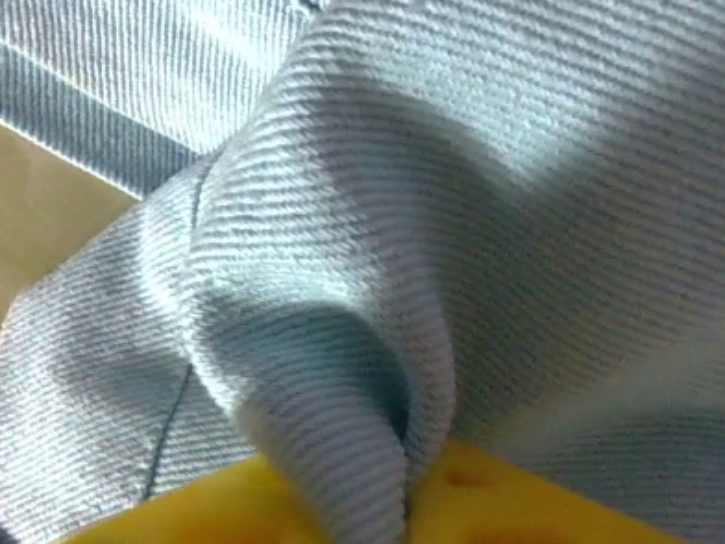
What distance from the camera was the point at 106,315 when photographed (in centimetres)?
11.3

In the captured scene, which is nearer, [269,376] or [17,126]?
[269,376]

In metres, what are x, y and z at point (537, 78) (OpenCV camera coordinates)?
(0.018, -0.020, 0.075)

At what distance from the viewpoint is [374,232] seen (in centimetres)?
7.7

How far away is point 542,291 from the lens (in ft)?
0.281

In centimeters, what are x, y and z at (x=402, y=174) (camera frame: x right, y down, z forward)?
(0.4, -1.1, 8.0)

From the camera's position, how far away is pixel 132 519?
7.1cm

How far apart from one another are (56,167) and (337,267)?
7.7 centimetres

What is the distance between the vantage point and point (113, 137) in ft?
0.409

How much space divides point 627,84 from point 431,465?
1.81 inches

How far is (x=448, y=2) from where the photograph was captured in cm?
7.4

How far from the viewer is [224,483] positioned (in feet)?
0.258

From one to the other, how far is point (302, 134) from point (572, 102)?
2.9 centimetres

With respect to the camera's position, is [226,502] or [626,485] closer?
[226,502]

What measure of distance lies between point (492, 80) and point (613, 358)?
1.44 inches

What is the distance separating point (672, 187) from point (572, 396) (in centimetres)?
2.9

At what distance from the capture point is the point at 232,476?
81 mm

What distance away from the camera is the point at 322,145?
0.255 feet

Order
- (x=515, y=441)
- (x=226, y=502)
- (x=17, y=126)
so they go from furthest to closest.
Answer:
(x=17, y=126), (x=515, y=441), (x=226, y=502)

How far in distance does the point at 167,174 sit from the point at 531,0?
0.076 meters

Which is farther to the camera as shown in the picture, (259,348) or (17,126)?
(17,126)

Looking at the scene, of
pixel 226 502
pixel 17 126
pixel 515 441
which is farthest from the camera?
pixel 17 126

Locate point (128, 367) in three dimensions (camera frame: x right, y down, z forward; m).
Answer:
(-0.035, 0.014, 0.109)
